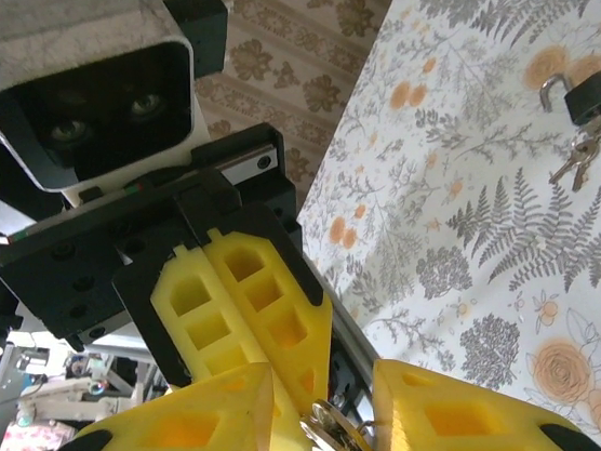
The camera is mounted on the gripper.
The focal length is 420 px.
From the wrist camera's view, if the gripper slides right, is it moving away from or toward the dark padlock?
toward
Pushed sideways the long way to the frame's border, which border does the dark padlock hit, left or right?
left
If the gripper slid straight sideways into the key near (585,149), which side of the key near (585,149), as the camera sees it, would take the hit, left or right?
left
